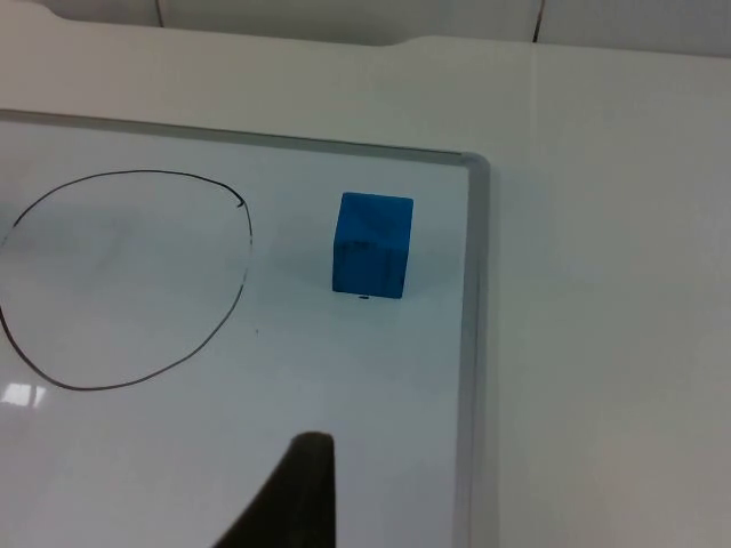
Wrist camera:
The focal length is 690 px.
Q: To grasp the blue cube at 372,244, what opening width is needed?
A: 4.8 centimetres
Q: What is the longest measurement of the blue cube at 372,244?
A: 7.1 centimetres end to end.
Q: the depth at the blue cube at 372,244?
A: That's 44.4 centimetres.
